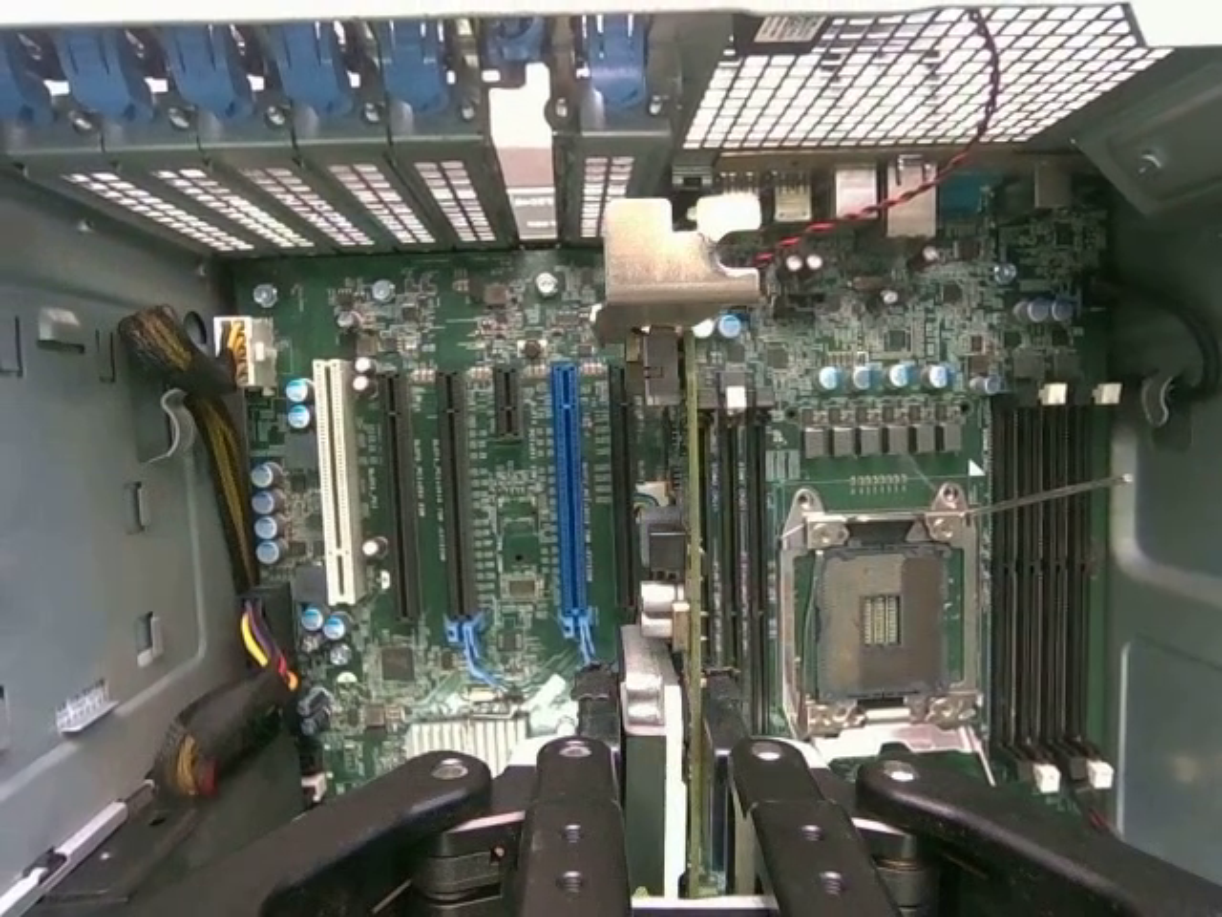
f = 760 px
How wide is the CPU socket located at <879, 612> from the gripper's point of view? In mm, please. approx. 77 mm
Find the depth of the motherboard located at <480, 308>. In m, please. approx. 0.270 m
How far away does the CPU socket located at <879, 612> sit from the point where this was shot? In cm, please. approx. 28.3 cm
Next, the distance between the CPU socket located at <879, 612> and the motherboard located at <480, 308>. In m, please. approx. 0.186 m
